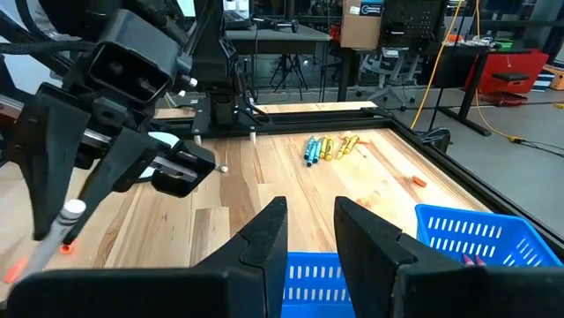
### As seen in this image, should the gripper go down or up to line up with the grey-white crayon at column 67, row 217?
down

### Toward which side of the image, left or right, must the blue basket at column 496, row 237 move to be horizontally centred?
left

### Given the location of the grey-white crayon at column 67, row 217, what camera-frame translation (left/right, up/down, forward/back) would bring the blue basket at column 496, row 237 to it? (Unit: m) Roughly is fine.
left: 0.34, up: 0.05, back: 0.15

